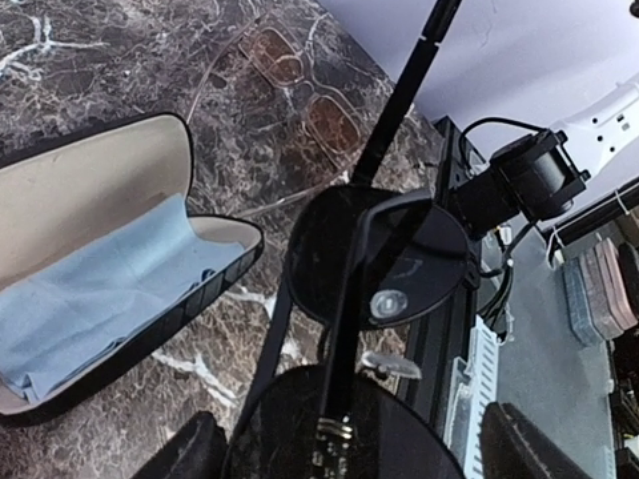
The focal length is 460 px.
how far left right up down to get on the case near (5, 221)
A. right by 14.0 centimetres; up by 1.5 centimetres
B. left by 14.0 centimetres; up by 1.5 centimetres
B
For alignment with the light blue cloth near (56, 321), what lateral step should the arm take?
A. left by 11.4 centimetres
B. right by 11.4 centimetres
A
Please report the distance between the lens and the light blue cloth near (56, 321).
A. 22.8 centimetres
B. 14.7 centimetres
B
Moving forward 5 centimetres along where it's aimed, does the hand stay short of the case near (5, 221)?
A. No
B. Yes
B
